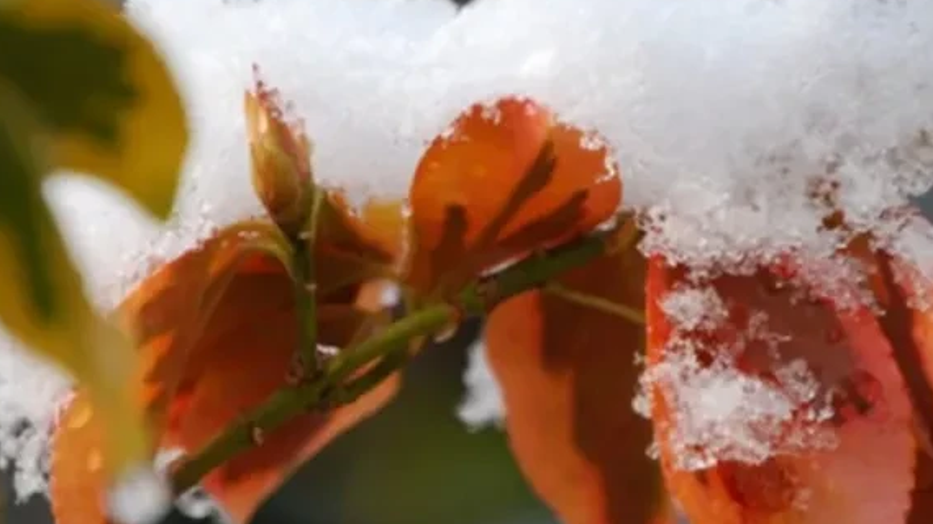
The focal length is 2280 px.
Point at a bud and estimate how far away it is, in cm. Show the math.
Position in the image: (277, 158)
Edge pixels: (256, 79), (295, 231)
Span in pixels = √((295 - 256)² + (231 - 79)²) = 157 px
True span ≈ 1.5 cm
Distance = focal length · true span / span in pixels = 2280 · 1.5 / 157 = 21.8 cm
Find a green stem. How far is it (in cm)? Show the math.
Position in the image: (307, 290)
Edge pixels: (304, 379), (312, 187)
Span in pixels = √((312 - 304)² + (379 - 187)²) = 192 px
True span ≈ 1.8 cm
Distance = focal length · true span / span in pixels = 2280 · 1.8 / 192 = 21.4 cm
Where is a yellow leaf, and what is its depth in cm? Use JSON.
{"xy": [25, 254], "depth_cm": 14.1}
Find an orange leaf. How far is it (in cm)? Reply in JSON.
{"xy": [810, 490], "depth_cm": 21.2}
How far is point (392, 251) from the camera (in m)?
0.227
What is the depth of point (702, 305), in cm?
21.1
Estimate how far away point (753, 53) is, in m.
0.224
